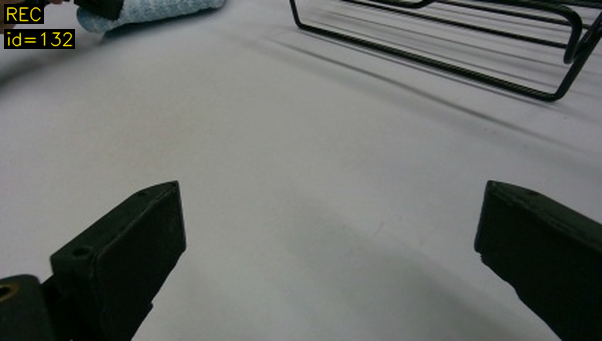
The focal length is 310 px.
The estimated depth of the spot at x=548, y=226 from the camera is 67 mm.
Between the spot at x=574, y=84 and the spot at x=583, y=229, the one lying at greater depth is the spot at x=574, y=84.
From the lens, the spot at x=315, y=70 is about 228 mm away.
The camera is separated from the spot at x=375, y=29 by 245 mm.
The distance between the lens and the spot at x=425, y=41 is 221 mm.
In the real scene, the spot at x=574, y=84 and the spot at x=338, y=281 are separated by 170 mm, point to point.
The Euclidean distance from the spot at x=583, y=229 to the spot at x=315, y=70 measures 191 mm.
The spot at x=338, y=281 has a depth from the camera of 132 mm.
